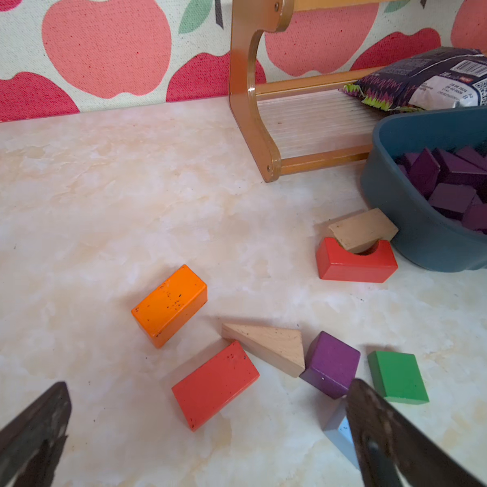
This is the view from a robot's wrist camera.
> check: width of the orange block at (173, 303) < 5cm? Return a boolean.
True
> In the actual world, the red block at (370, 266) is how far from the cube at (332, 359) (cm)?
Approximately 9.0cm.
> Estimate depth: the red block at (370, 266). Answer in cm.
Approximately 23.7cm.
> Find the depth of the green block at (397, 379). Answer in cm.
Approximately 19.7cm.
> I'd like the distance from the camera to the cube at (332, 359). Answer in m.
Approximately 0.193m.
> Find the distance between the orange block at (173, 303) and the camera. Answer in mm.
Approximately 220mm.
